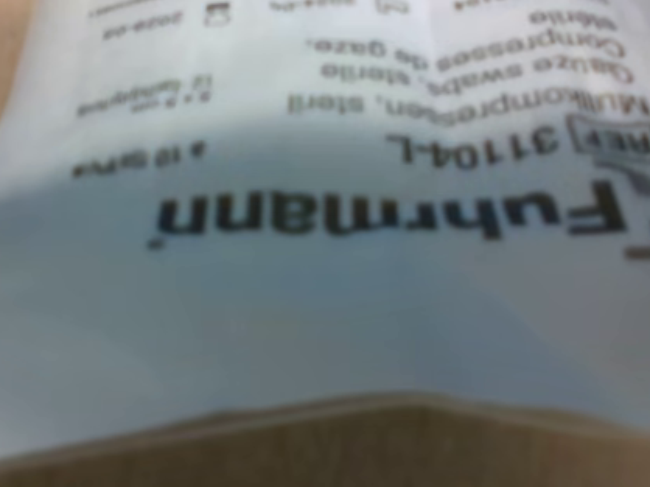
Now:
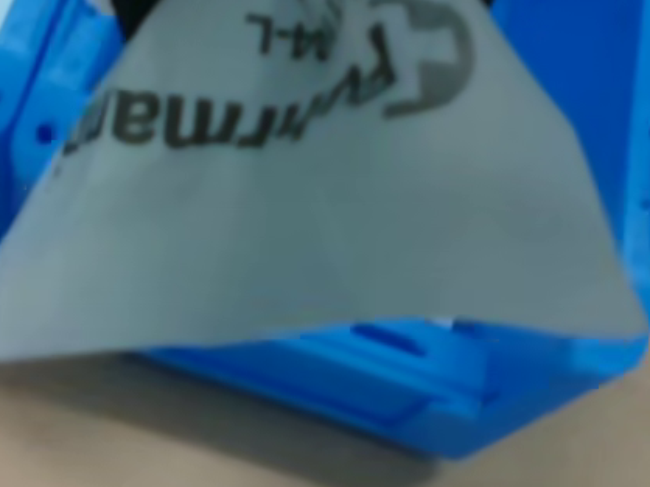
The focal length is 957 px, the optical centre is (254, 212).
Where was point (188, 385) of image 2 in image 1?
out of view
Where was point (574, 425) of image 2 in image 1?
out of view
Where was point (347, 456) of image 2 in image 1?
out of view
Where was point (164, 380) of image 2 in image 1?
out of view
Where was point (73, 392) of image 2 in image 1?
out of view
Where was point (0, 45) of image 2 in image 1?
out of view
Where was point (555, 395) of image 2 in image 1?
out of view
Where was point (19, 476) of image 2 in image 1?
out of view
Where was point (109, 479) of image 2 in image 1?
out of view
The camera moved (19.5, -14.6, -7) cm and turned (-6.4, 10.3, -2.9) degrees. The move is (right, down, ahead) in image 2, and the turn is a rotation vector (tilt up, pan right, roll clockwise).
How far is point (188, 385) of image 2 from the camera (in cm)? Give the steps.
In image 1: out of view, so can't triangulate
Estimated depth ~ 30.4 cm
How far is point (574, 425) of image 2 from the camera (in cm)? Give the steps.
In image 1: out of view, so can't triangulate
Estimated depth ~ 33.0 cm
